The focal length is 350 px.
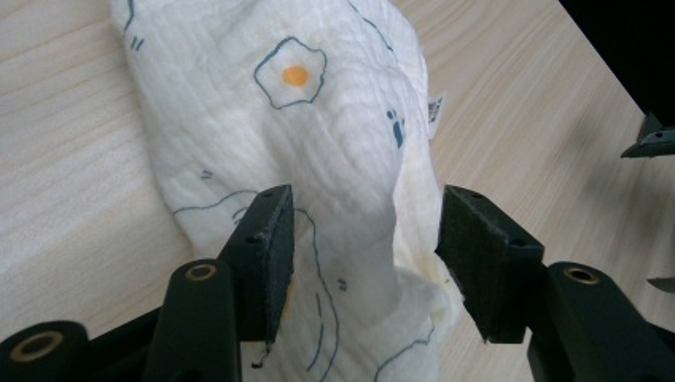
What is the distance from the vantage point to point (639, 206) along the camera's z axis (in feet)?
0.872

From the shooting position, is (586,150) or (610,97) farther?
(610,97)

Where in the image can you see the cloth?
[319,134]

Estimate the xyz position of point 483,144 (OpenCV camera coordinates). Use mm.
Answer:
(89, -29, 212)

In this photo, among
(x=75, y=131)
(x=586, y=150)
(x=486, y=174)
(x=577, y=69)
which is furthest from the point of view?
(x=577, y=69)

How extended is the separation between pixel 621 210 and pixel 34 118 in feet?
1.135

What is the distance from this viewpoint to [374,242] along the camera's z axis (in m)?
0.084

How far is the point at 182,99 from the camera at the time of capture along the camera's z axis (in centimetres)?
10.0

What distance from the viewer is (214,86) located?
10.0 cm

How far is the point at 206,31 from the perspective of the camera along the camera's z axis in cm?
10.3

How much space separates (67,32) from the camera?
0.427 feet

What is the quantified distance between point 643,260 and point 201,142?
30.9 centimetres

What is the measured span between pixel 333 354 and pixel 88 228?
0.308 ft

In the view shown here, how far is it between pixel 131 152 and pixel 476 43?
0.222 meters

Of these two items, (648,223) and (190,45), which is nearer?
(190,45)

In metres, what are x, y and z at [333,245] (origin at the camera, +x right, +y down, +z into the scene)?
(-0.001, 0.013, 0.086)

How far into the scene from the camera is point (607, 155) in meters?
0.267

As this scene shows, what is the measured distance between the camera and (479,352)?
0.170 meters
